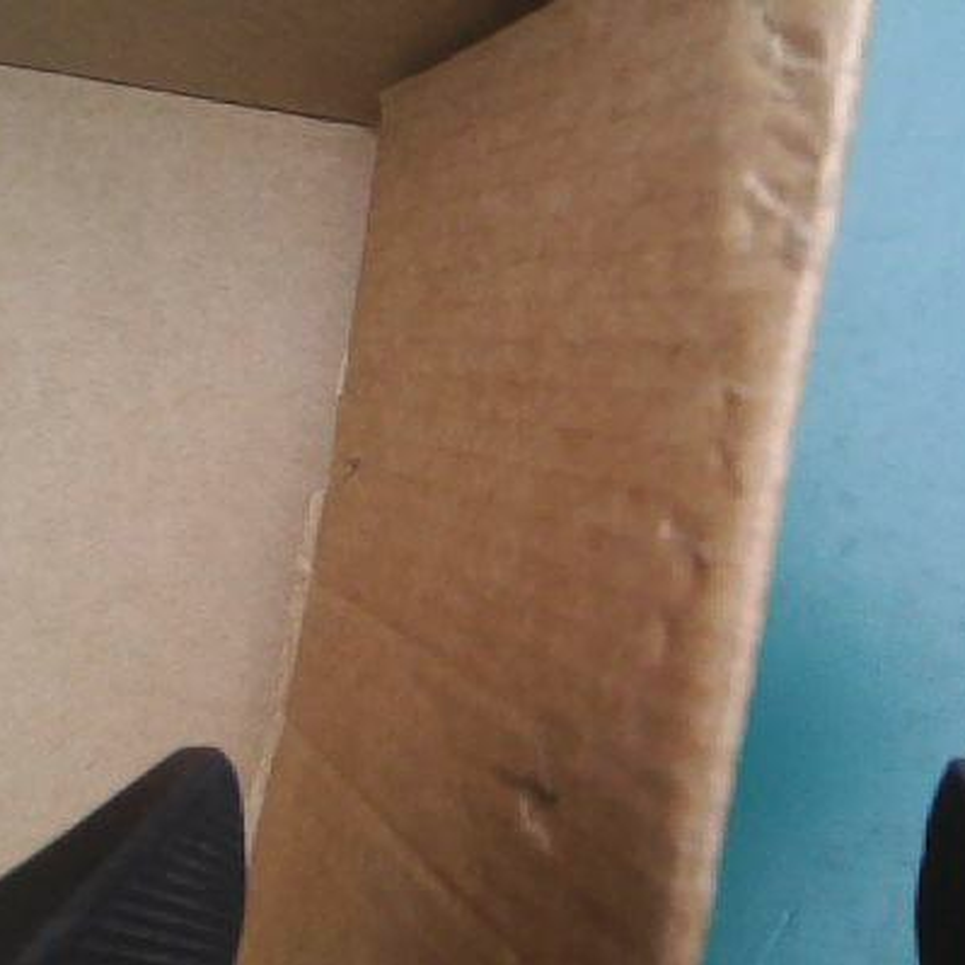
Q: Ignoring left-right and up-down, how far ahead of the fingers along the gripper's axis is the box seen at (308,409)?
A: Around 9.4 cm to go.
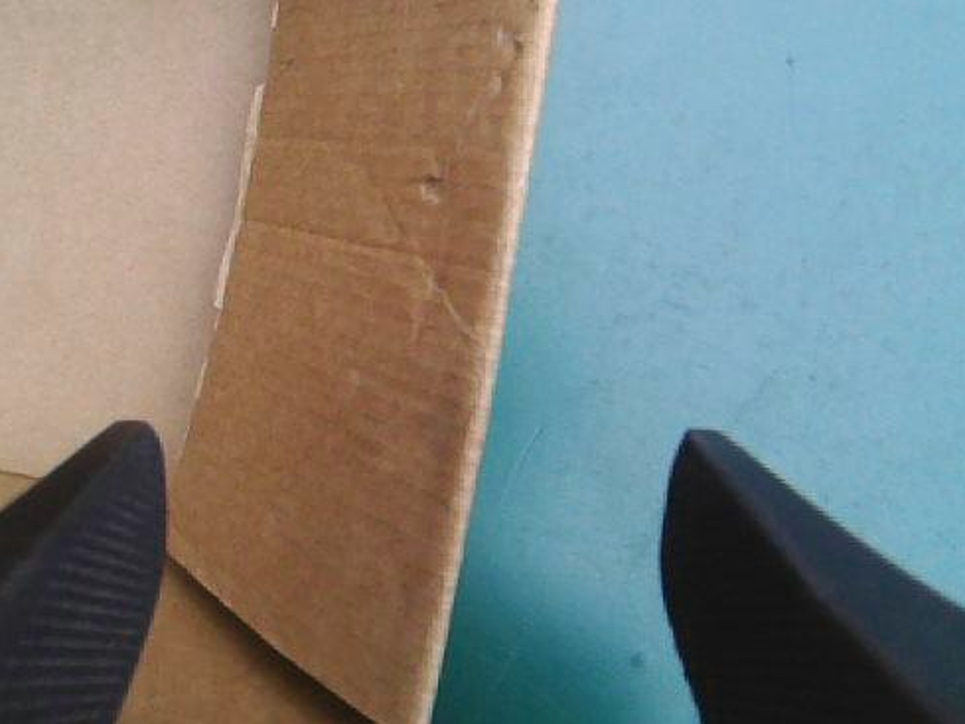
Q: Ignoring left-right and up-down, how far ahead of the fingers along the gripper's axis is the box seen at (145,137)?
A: Around 16.6 cm to go.
